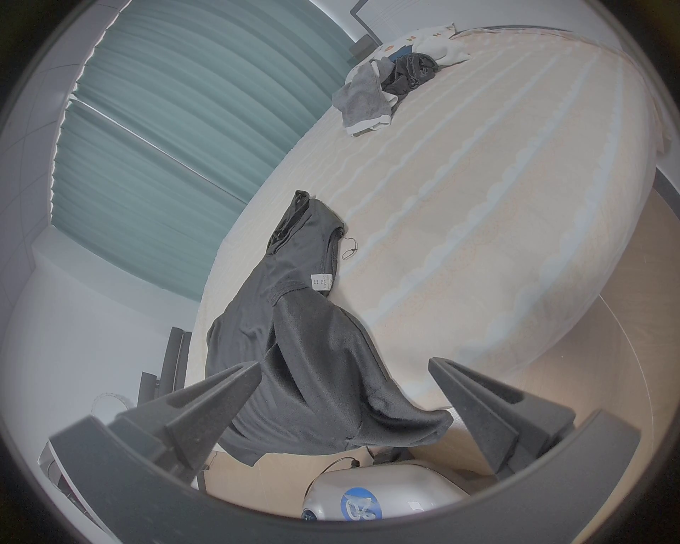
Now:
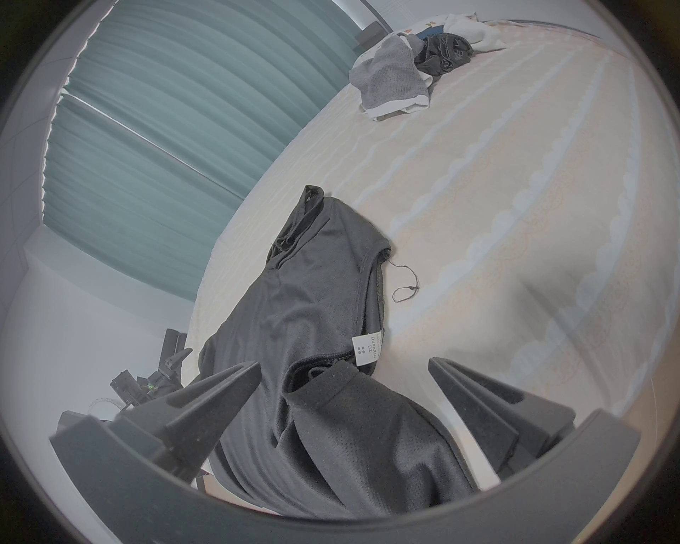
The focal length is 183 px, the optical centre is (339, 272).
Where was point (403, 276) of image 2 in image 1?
[349, 244]
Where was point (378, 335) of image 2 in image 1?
[329, 276]
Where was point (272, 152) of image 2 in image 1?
[272, 158]
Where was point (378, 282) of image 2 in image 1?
[334, 249]
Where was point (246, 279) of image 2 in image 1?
[250, 266]
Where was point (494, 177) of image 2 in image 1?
[412, 175]
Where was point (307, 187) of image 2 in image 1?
[297, 192]
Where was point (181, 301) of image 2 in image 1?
[186, 301]
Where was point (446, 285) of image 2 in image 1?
[371, 245]
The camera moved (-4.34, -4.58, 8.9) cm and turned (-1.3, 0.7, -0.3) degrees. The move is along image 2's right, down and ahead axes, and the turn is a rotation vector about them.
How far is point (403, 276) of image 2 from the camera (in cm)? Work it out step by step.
Match in image 1: (349, 244)
Lens distortion: small
Without the rotation = (349, 244) rotated by (1.3, -0.7, 0.3) degrees = (347, 240)
Disparity in x = 347 - 403 = -56 px
Pixels from centre = 347 - 339 = 8 px
Depth = (focal length * move right - pixels from centre * move ahead) / disparity = (183 * (-4.34) - 8 * 8.9) / (-56) = (-794.22 - 71.2) / (-56) = -865.42 / (-56) = 15.5 cm
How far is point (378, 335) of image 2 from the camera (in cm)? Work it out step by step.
Match in image 1: (329, 276)
Lens distortion: small
Without the rotation = (329, 276) rotated by (1.3, -0.7, 0.3) degrees = (327, 272)
Disparity in y = 272 - 335 = -63 px
Pixels from centre = 272 - 272 = 0 px
Depth = (focal length * move down - pixels from centre * move ahead) / disparity = (183 * (-4.58) - 0 * 8.9) / (-63) = (-838.14 - 0) / (-63) = -838.14 / (-63) = 13.3 cm
